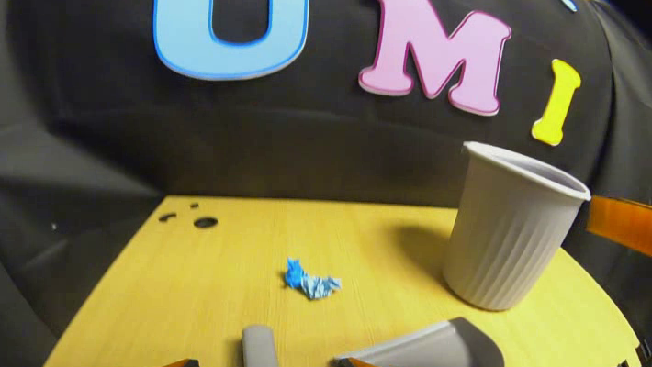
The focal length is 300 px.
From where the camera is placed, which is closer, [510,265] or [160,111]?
[510,265]

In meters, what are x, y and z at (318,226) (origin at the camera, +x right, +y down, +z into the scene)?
(-0.016, 0.105, 0.632)

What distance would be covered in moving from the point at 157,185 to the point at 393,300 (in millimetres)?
576

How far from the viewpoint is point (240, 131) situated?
57.7 cm

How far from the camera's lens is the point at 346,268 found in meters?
0.489

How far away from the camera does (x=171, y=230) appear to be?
1.752 feet

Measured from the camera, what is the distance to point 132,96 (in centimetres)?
47.5

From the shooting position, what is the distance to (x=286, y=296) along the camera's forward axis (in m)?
0.395

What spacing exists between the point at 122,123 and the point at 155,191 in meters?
0.211

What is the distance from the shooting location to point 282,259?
1.615 feet

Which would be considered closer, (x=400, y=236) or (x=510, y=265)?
(x=510, y=265)

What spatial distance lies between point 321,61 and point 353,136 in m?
0.191

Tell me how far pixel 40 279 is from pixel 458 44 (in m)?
1.082

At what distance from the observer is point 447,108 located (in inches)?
23.79

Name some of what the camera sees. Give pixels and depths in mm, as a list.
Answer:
- dustpan (437, 355): 302 mm
- ribbed bin (509, 227): 347 mm
- counter (162, 300): 335 mm

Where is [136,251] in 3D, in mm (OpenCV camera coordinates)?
(-342, 132, 439)

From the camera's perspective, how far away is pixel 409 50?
524mm
